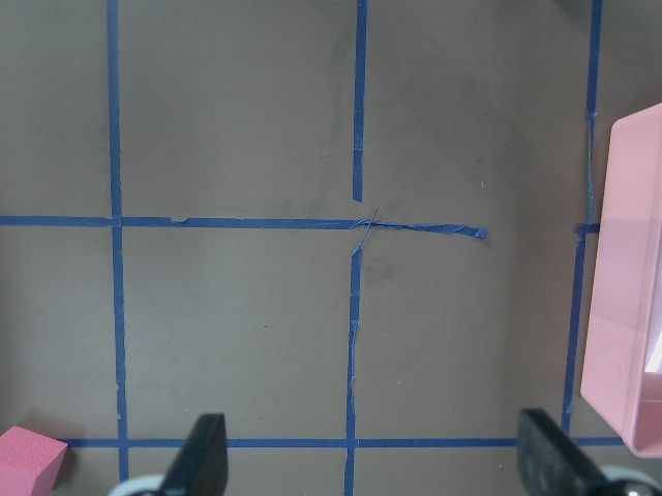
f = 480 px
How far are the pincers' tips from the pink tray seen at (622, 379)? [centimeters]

38.4 cm

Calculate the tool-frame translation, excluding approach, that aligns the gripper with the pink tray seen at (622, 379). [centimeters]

25.2 cm to the right, 9.1 cm down

